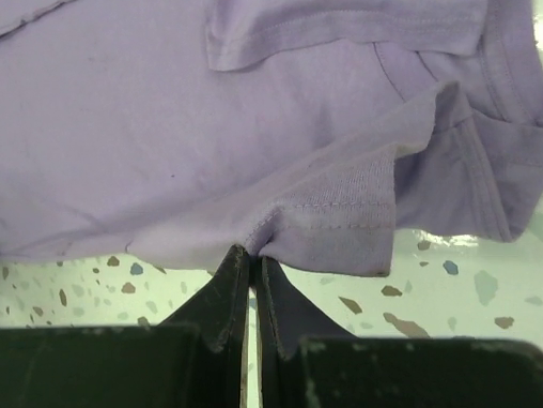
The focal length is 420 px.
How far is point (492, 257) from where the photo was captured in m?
0.249

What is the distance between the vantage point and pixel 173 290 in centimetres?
38.1

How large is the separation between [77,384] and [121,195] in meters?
0.378

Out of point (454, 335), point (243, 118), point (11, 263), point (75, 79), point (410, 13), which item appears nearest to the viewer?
point (410, 13)

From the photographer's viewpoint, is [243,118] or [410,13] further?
[243,118]

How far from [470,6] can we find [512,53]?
0.108 feet

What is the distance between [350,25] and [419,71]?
0.052 m

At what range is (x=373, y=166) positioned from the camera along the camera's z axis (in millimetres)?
139

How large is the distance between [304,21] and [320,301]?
0.631 feet

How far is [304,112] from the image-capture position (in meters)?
0.287

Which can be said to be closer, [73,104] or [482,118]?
[482,118]

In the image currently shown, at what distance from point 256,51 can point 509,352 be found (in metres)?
0.279

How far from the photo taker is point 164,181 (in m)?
0.357

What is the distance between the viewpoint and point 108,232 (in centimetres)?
40.8

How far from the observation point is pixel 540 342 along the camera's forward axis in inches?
9.69

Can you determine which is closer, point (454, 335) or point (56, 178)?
point (454, 335)

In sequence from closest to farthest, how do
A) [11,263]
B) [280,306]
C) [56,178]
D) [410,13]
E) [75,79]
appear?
[280,306], [410,13], [75,79], [56,178], [11,263]

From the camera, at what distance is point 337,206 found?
140 millimetres

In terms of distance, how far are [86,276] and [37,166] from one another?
0.130 meters

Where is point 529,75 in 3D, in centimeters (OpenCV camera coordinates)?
(13.5, -6.7, 22.3)

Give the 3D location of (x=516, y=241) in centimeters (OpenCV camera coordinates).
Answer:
(13.9, 2.1, 24.1)

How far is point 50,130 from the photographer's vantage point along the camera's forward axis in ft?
1.375

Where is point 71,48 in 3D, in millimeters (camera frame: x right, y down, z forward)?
(-187, -144, 381)
